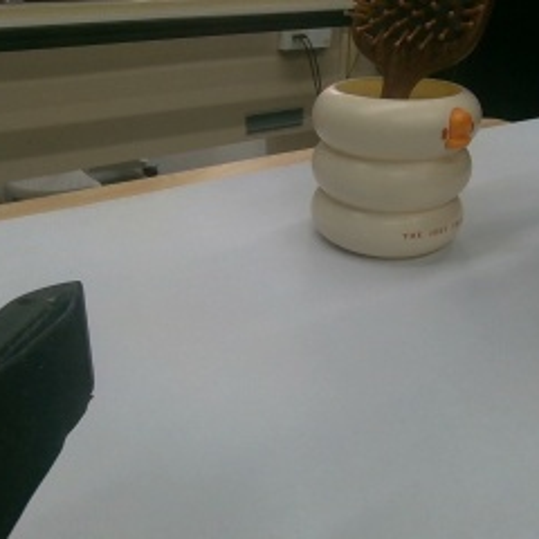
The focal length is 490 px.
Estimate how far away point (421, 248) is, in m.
0.30
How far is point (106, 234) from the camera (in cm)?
35.0
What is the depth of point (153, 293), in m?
0.28
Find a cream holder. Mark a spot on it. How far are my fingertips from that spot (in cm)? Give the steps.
Where the fingertips would meet: pixel (312, 297), depth ≈ 11.2 cm
Cream holder: pixel (391, 153), depth ≈ 27.4 cm
Forward = object depth - fingertip depth = 27.4 - 11.2 = 16.2 cm
Right of the fingertips ≈ 6.0 cm
Down from the fingertips ≈ -7.1 cm
Distance = sqrt(forward^2 + right^2 + down^2) = sqrt(16.2^2 + 6.0^2 + (-7.1)^2) = 18.7 cm
